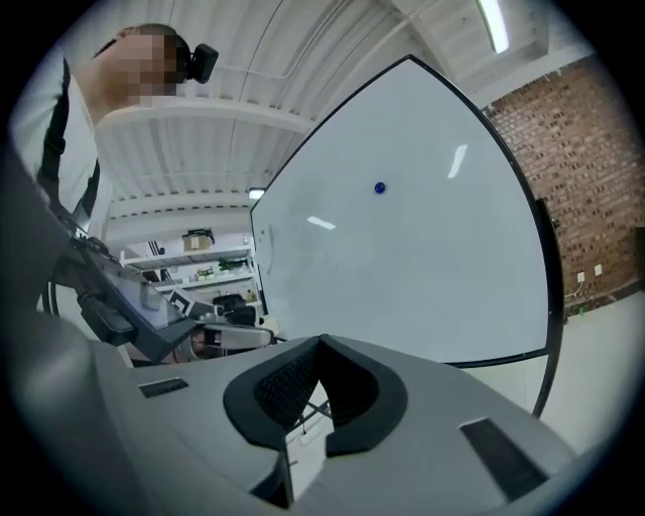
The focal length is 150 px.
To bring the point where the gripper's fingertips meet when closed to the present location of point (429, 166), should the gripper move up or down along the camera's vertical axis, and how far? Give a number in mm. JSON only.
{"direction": "up", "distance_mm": 270}

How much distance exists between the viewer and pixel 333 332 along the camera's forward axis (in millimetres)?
541

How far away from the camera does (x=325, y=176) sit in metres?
0.527

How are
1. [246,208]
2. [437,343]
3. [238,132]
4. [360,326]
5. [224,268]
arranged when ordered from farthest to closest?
[246,208]
[224,268]
[238,132]
[360,326]
[437,343]

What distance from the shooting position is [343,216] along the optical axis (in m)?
0.483

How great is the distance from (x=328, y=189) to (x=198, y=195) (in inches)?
110.70

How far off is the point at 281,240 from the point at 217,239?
2.748 m

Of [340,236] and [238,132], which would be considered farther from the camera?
[238,132]

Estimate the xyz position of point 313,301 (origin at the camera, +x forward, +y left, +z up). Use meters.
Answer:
(0.605, 0.030, -0.186)

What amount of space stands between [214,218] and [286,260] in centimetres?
284.1

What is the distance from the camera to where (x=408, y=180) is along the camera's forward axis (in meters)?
0.331

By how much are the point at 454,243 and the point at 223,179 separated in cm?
285.7

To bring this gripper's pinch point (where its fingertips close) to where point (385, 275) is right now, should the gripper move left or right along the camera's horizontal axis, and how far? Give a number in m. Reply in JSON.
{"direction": "right", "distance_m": 0.183}

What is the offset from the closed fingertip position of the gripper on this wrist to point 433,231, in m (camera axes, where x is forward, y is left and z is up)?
(0.196, -0.269, 0.111)

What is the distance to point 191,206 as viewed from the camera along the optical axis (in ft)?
7.134

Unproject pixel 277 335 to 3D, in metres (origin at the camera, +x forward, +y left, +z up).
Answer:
(0.841, 0.265, -0.478)

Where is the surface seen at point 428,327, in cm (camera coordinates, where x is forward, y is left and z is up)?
(31.5, -27.1, -17.8)

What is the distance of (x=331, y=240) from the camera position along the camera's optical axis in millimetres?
524

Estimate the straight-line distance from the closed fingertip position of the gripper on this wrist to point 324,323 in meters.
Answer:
0.511

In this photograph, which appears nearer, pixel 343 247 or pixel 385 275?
pixel 385 275

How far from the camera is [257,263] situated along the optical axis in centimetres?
98.3

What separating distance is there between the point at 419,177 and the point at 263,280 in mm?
950

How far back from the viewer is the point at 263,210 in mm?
902

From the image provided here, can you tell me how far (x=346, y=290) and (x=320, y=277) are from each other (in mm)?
119

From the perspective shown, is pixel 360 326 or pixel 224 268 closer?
pixel 360 326

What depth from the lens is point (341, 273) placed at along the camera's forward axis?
1.645 ft

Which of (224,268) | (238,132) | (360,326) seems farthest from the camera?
(224,268)
